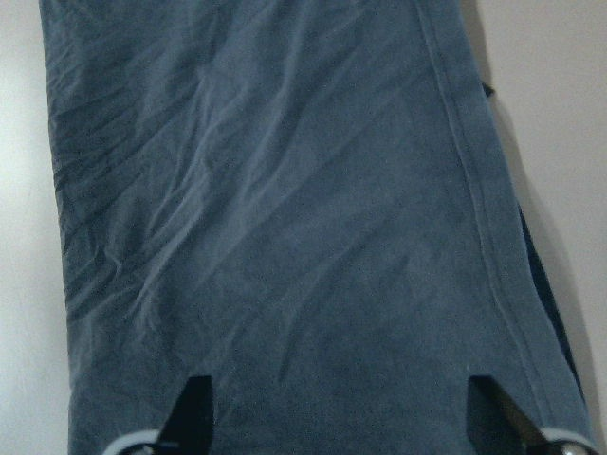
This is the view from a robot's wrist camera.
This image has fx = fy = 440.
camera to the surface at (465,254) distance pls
approx. 0.244 m
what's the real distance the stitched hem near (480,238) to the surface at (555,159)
approx. 0.059 m
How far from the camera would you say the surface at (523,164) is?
approx. 0.246 m
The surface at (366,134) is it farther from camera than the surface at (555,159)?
yes
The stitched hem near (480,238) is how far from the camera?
approx. 0.243 m
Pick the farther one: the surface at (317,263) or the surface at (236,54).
the surface at (236,54)
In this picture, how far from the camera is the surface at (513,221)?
approx. 0.237 m
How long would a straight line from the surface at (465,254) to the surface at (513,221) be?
approx. 0.031 m
